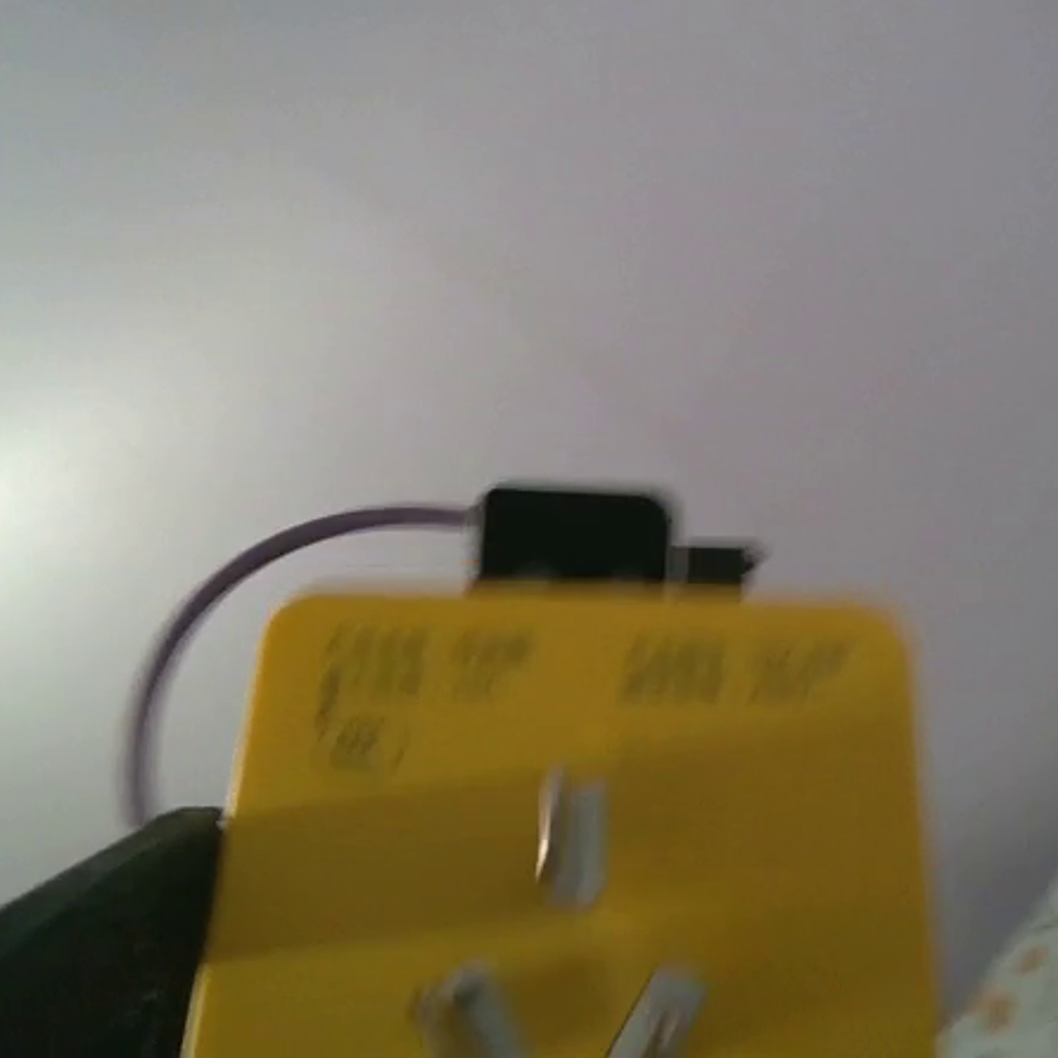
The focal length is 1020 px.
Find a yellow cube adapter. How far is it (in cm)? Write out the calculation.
Position in the image: (575, 857)
Edges: (228, 821), (921, 821)
Span in the image = 921 - 228 = 693 px
True span ≈ 6.1 cm
Depth = focal length · true span / span in the image = 1020 · 6.1 / 693 = 9.0 cm
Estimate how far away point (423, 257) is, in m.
0.693
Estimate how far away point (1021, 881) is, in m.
0.715
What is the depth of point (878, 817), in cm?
9.1
